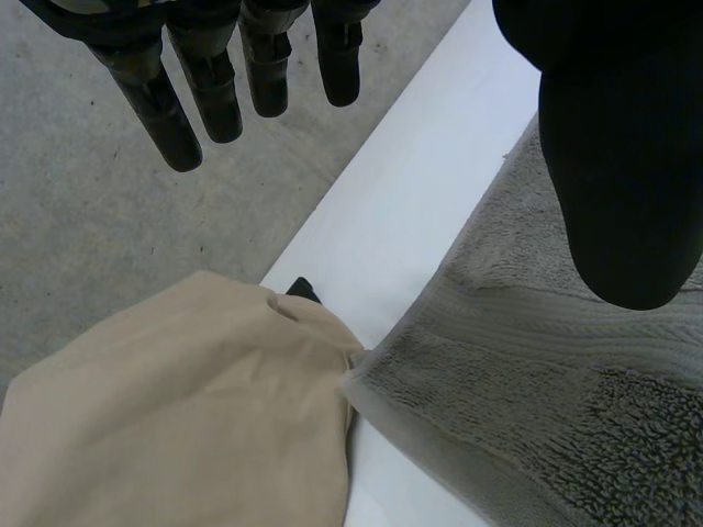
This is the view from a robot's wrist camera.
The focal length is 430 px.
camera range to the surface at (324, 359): 27.1 cm
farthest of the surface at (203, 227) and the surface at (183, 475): The surface at (203, 227)
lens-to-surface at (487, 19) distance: 60.0 cm
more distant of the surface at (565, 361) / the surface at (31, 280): The surface at (31, 280)
